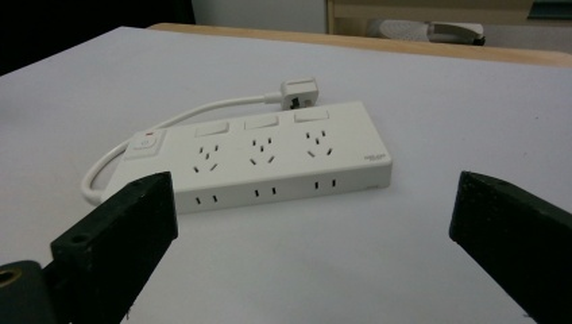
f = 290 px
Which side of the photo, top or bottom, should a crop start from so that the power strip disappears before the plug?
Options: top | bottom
bottom
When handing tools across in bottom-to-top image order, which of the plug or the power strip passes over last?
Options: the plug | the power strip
the plug
